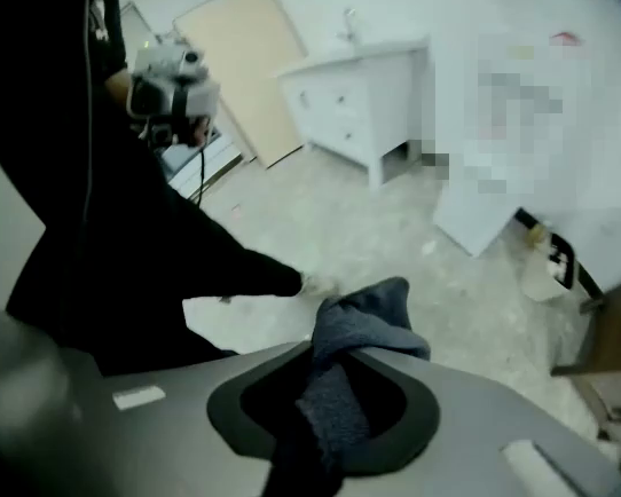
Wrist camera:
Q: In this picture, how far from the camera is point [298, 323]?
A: 0.840 meters
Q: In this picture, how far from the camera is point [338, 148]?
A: 1.191 meters
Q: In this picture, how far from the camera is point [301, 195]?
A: 1.344 meters
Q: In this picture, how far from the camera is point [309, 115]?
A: 1.178 meters
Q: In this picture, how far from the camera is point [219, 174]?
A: 2.119 meters
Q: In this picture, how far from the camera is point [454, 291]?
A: 0.638 meters
